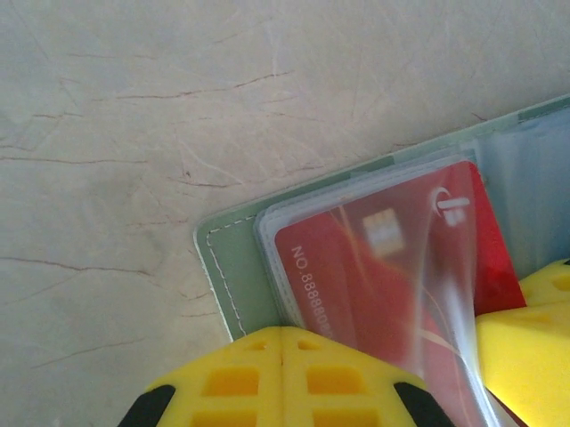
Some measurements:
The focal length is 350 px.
what is distance of the red credit card located at [356, 276] to the camera
0.089 m.
Camera distance of pixel [417, 320]?
0.094 m.
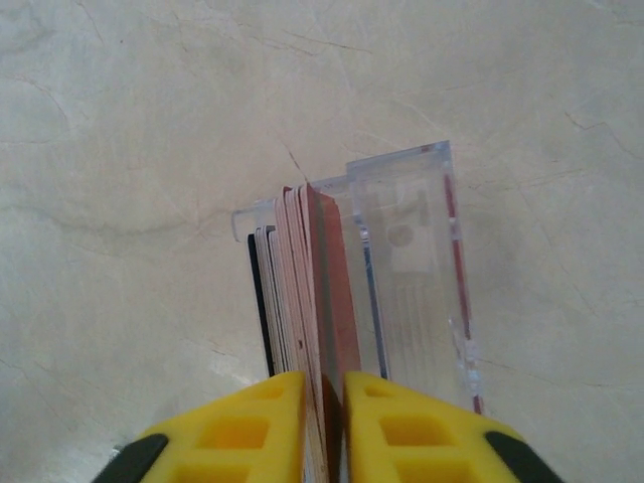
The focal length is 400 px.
what is distance of pixel [54, 224] to the camera
0.261 m.
Camera distance of pixel [275, 191]?
0.204 m.
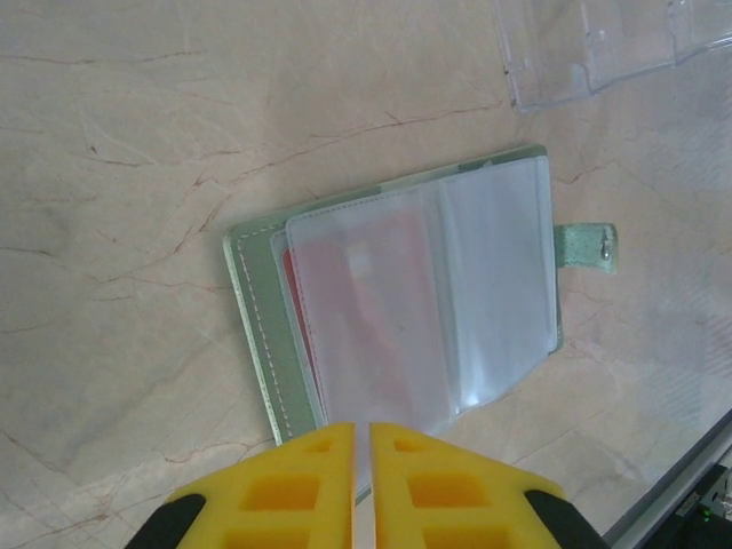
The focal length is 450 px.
what is distance of pixel [630, 518] to the camera
0.334 m.
Camera distance of the grey-green card holder located at [412, 309]?
0.160 m.
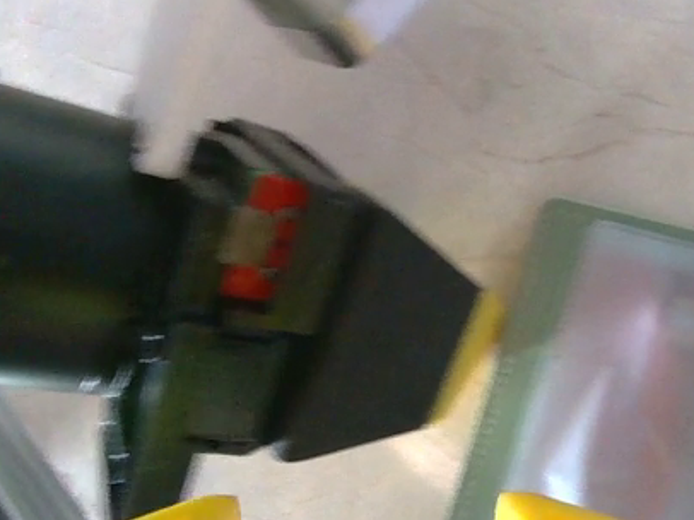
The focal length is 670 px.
what is distance of pixel [423, 100] to the camera
0.204 m.
Camera distance of pixel [115, 336]?
0.119 m.
